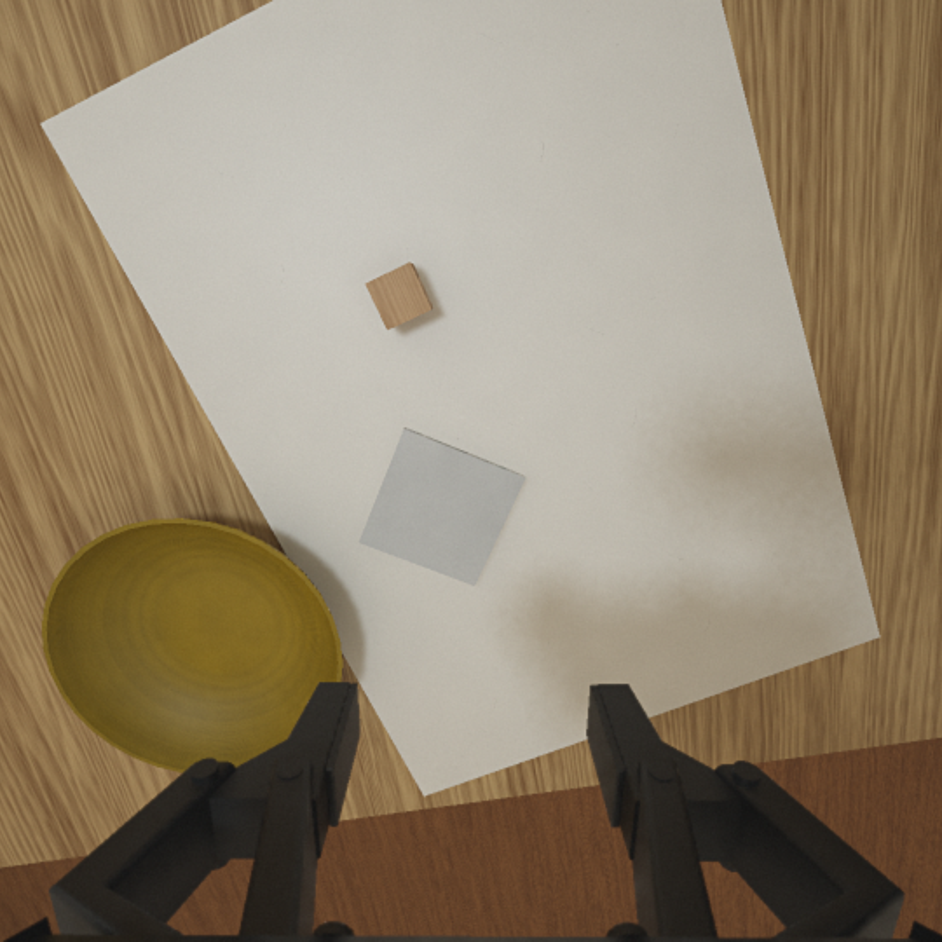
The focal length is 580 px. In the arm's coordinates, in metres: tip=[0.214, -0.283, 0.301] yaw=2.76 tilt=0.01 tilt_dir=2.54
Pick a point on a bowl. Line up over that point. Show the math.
Bowl: pixel (187, 641)
Where the gripper would land: (466, 442)
Offset right in the image ≈ -0.195 m
Offset up in the image ≈ -0.143 m
Image right, in the arm's axes = (cos(yaw), sin(yaw)) = (cos(2.76), sin(2.76)) = (-0.928, 0.372)
Image up, in the arm's axes = (-sin(yaw), cos(yaw)) = (-0.372, -0.928)
Move = offset right * image right + offset up * image up = -0.195 * (-0.928, 0.372) + (-0.143) * (-0.372, -0.928) = (0.234, 0.060) m
Goal = tip + move = (0.214, -0.283) + (0.234, 0.060) = (0.448, -0.223) m
Distance to move = sqrt(0.234^2 + 0.060^2) = 0.242 m
Already lined up (within 0.02 m)? 0.242 >= 0.02, so no
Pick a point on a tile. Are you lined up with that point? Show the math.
Tile: pixel (440, 506)
Where the gripper would land: (466, 442)
Offset right in the image ≈ -0.016 m
Offset up in the image ≈ -0.042 m
Image right, in the arm's axes = (cos(yaw), sin(yaw)) = (cos(2.76), sin(2.76)) = (-0.928, 0.372)
Image up, in the arm's axes = (-sin(yaw), cos(yaw)) = (-0.372, -0.928)
Move = offset right * image right + offset up * image up = -0.016 * (-0.928, 0.372) + (-0.042) * (-0.372, -0.928) = (0.030, 0.033) m
Goal = tip + move = (0.214, -0.283) + (0.030, 0.033) = (0.244, -0.250) m
Distance to move = sqrt(0.030^2 + 0.033^2) = 0.045 m
Lined up (within 0.02 m)? 0.045 >= 0.02, so no
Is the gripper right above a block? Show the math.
Block: pixel (400, 295)
Where the gripper would land: (466, 442)
Offset right in the image ≈ -0.036 m
Offset up in the image ≈ 0.089 m
Image right, in the arm's axes = (cos(yaw), sin(yaw)) = (cos(2.76), sin(2.76)) = (-0.928, 0.372)
Image up, in the arm's axes = (-sin(yaw), cos(yaw)) = (-0.372, -0.928)
Move = offset right * image right + offset up * image up = -0.036 * (-0.928, 0.372) + 0.089 * (-0.372, -0.928) = (0.000, -0.096) m
Goal = tip + move = (0.214, -0.283) + (0.000, -0.096) = (0.214, -0.379) m
Distance to move = sqrt(0.000^2 + (-0.096)^2) = 0.096 m
Lined up (within 0.02 m)? 0.096 >= 0.02, so no
